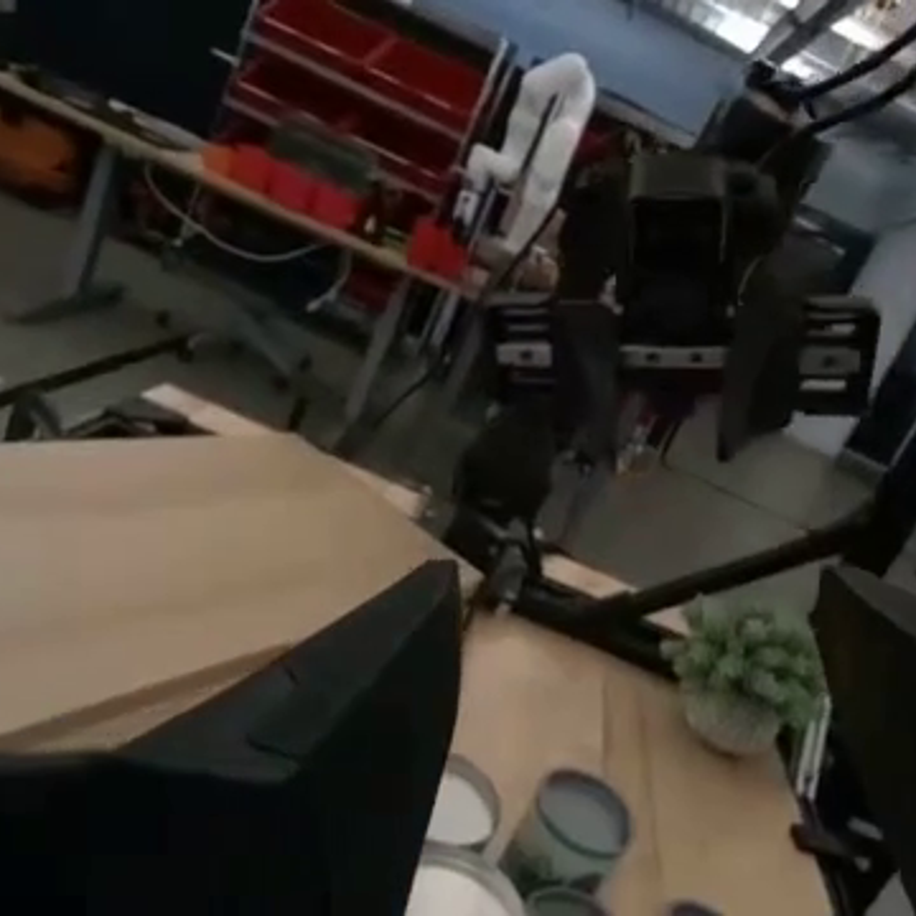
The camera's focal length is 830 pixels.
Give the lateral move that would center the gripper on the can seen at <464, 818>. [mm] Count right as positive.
-70
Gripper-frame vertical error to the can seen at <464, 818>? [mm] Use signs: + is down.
254
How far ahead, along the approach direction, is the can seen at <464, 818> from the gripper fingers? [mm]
233
